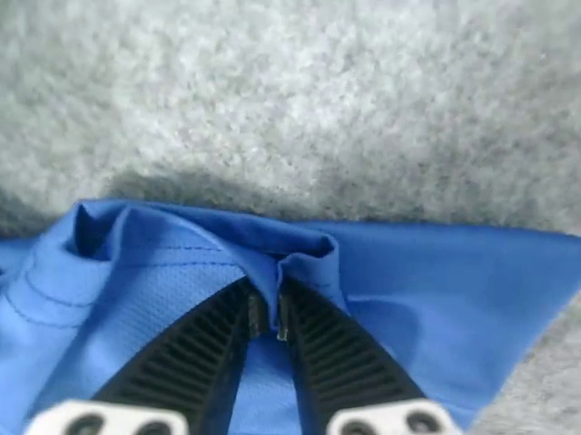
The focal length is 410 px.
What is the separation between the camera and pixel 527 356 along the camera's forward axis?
14.4 cm

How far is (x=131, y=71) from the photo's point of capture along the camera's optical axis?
9.5cm

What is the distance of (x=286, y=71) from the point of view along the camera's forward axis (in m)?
0.093

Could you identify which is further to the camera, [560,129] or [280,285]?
[280,285]

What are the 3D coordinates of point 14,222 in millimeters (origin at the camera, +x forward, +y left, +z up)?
(122, 85, -1)

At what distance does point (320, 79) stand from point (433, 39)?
2.6 cm

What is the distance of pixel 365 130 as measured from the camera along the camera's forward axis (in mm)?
100

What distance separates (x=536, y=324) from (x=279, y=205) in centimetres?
8.1

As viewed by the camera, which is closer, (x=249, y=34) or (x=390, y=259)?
(x=249, y=34)

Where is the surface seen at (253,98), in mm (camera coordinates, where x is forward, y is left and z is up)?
(97, 11, 29)

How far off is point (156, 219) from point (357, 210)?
54mm

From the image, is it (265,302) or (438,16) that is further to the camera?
(265,302)

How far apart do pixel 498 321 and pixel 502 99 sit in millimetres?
64

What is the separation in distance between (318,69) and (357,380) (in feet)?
0.226

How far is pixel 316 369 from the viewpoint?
0.296 ft

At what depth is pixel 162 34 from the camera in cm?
9.0

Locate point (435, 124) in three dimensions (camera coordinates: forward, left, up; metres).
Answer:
(0.099, -0.033, 0.022)

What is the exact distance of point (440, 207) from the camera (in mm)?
111

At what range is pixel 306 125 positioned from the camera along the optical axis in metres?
0.100

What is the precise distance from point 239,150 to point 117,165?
3.3 cm

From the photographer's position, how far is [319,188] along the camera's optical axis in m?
0.110
